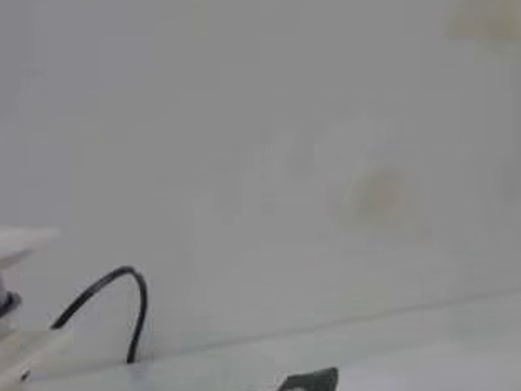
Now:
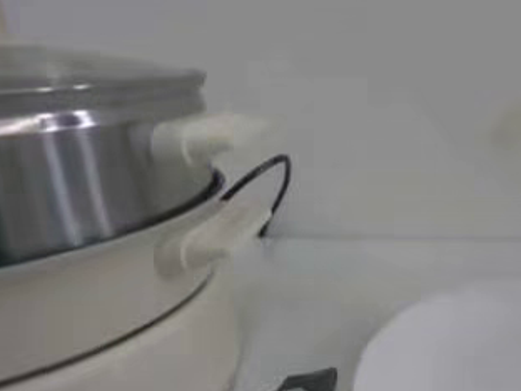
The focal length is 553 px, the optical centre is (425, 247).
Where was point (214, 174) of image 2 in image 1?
[6, 300]
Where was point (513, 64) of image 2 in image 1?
[363, 135]
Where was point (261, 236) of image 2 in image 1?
[129, 362]
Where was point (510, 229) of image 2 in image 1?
[397, 301]
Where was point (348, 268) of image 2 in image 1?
[222, 377]
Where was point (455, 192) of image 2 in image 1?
[331, 274]
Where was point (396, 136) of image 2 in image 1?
[258, 227]
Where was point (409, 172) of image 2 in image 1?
[280, 262]
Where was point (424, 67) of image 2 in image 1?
[274, 153]
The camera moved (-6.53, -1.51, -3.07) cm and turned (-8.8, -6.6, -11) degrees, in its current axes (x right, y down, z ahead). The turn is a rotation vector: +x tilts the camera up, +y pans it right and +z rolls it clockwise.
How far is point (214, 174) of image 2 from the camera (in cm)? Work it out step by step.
In image 1: (6, 300)
Lens distortion: too large to triangulate
Depth by eye ≈ 39.3 cm
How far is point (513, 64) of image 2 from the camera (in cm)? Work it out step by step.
In image 1: (363, 135)
Lens distortion: small
Corrected for the turn = (363, 135) rotated by (8.8, 6.6, 11) degrees = (457, 40)
Shift in x = 457 - 513 = -56 px
Pixels from centre = 457 - 425 = 32 px
Depth = (focal length × move right - pixels from centre × move ahead) / shift = (553 × (-6.53) - 32 × (-3.07)) / (-56) = (-3611.09 - (-98.24)) / (-56) = -3512.85 / (-56) = 62.7 cm
